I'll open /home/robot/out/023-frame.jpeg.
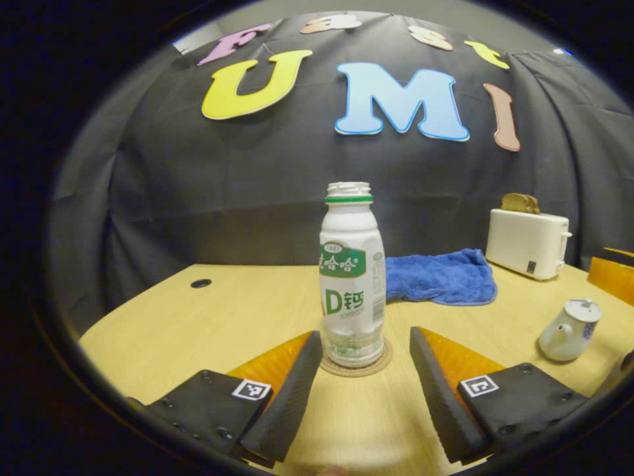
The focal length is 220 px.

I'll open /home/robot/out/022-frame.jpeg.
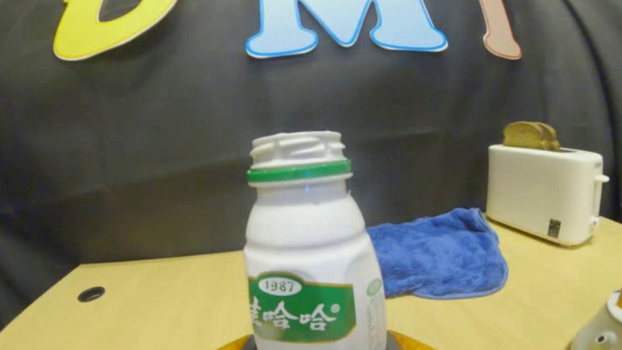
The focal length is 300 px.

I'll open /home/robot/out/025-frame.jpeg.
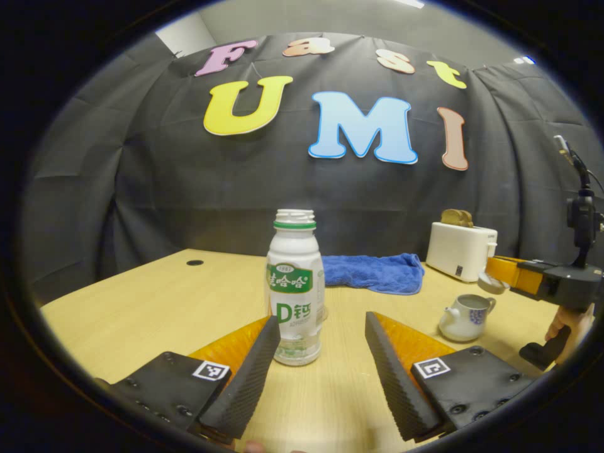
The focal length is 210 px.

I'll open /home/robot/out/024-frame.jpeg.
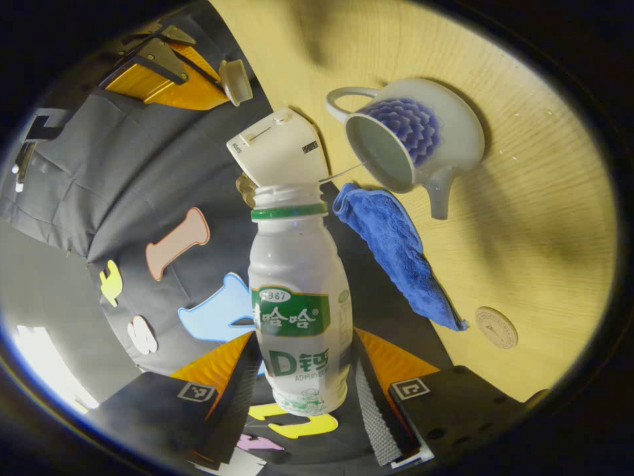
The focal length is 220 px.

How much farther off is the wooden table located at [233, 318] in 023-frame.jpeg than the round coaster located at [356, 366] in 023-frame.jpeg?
140 millimetres
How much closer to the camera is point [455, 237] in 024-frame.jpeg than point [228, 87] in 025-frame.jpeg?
395 millimetres
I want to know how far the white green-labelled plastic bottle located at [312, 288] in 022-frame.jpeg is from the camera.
85 millimetres
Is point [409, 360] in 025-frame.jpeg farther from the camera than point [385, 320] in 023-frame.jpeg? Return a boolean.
false
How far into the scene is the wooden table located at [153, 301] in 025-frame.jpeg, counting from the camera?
307 millimetres
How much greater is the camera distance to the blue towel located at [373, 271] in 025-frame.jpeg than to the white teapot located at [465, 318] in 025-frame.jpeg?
280 millimetres
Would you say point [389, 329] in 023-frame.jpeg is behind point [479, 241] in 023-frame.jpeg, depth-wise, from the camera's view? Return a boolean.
false
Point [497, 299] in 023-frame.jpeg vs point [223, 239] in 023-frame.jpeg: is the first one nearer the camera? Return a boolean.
true
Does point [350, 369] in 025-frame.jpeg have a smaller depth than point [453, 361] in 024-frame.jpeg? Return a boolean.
true
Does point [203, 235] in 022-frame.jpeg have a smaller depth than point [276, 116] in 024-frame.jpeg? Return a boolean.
false
